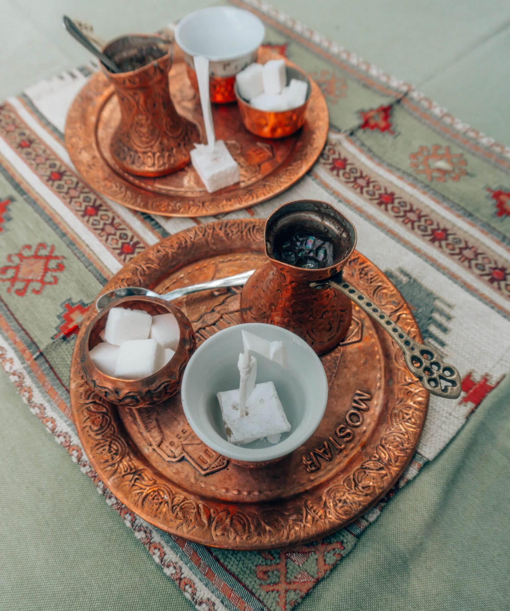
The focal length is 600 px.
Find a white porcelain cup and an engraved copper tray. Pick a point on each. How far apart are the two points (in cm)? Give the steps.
White porcelain cup: pixel (226, 377), depth ≈ 30.7 cm
Engraved copper tray: pixel (290, 483), depth ≈ 30.9 cm
Offset across the image ≈ 6.4 cm
Depth offset = 30.9 - 30.7 = 0.2 cm
Total distance = sqrt(offset across the image^2 + depth offset^2) = sqrt(6.4^2 + 0.2^2) = 6.4 cm
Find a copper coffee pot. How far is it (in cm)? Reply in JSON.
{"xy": [325, 290], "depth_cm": 30.6}
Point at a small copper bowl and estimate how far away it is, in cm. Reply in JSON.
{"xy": [140, 385], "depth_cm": 30.2}
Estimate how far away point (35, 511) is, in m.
0.338
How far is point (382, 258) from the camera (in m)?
0.416
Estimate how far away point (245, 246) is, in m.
0.384
